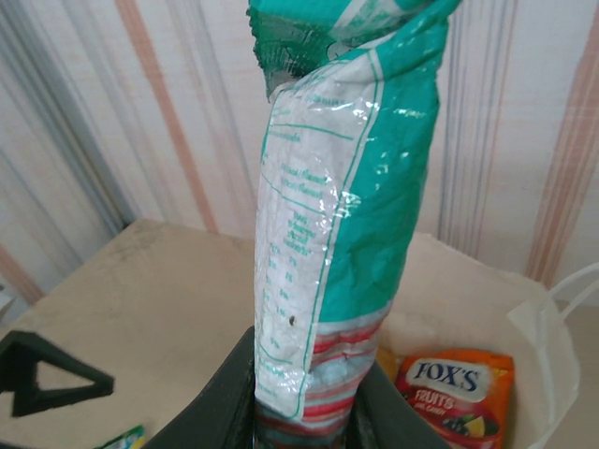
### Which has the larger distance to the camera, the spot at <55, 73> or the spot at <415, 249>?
The spot at <55, 73>

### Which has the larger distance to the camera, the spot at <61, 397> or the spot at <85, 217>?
The spot at <85, 217>

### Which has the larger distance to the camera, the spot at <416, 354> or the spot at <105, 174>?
The spot at <105, 174>

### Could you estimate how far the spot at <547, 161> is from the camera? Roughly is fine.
0.44m

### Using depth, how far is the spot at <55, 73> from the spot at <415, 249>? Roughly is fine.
0.78m

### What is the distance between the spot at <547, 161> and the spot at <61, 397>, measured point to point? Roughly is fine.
0.55m

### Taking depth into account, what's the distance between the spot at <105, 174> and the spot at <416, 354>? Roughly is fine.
0.79m

